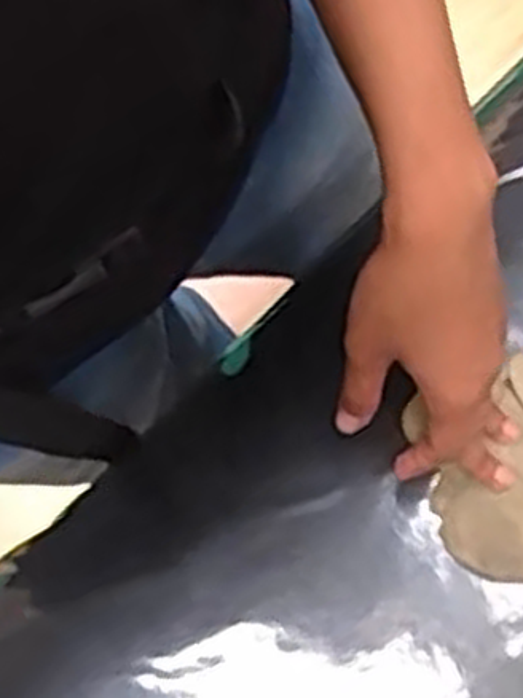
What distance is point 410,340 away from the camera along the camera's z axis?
46.7 centimetres

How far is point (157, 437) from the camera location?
26.16 inches

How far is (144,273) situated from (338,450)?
17.0cm

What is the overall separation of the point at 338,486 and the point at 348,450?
0.019 m

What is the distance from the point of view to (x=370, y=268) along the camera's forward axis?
459 mm

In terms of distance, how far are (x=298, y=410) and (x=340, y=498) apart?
5.3cm

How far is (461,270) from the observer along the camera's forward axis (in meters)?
0.457

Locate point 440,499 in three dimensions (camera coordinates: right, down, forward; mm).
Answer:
(87, 72, 571)

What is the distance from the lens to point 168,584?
591mm

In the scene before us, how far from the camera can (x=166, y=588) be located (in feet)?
1.935

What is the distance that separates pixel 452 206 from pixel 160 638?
261 mm

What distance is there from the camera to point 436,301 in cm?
45.7

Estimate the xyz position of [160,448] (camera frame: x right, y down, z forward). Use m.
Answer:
(-0.054, 0.053, 0.646)

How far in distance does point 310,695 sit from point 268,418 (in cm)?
34.4

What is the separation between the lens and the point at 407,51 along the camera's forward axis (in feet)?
1.386

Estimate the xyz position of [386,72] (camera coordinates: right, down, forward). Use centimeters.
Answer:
(4.6, -10.1, 42.6)

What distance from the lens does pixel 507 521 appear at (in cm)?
54.8
